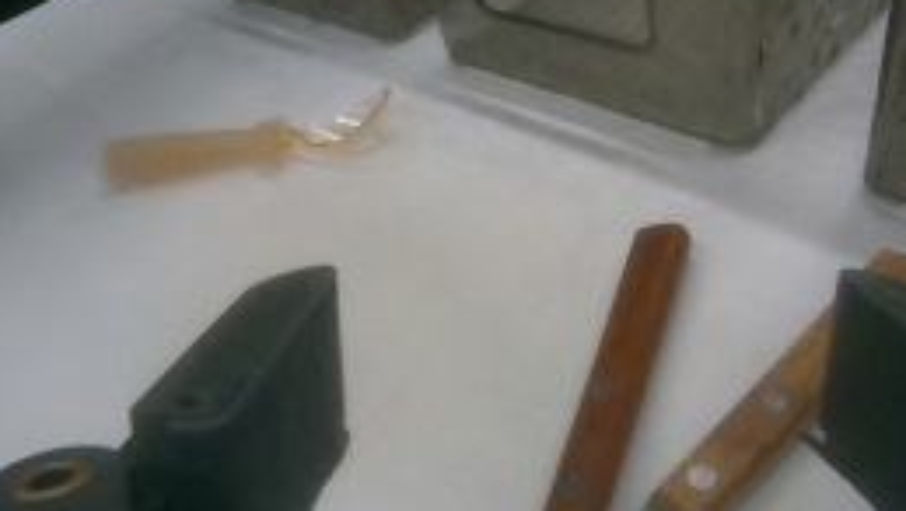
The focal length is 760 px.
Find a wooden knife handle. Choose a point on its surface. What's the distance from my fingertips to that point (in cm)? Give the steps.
Where the fingertips would meet: pixel (573, 307), depth ≈ 11.2 cm
Wooden knife handle: pixel (582, 484), depth ≈ 16.9 cm
Ahead = object depth - fingertip depth = 16.9 - 11.2 = 5.7 cm
Right of the fingertips ≈ 0.7 cm
Down from the fingertips ≈ 4.3 cm
Distance = sqrt(ahead^2 + right^2 + down^2) = sqrt(5.7^2 + 0.7^2 + 4.3^2) = 7.2 cm
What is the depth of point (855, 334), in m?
0.091
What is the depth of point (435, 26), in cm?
36.4
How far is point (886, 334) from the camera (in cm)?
8.5
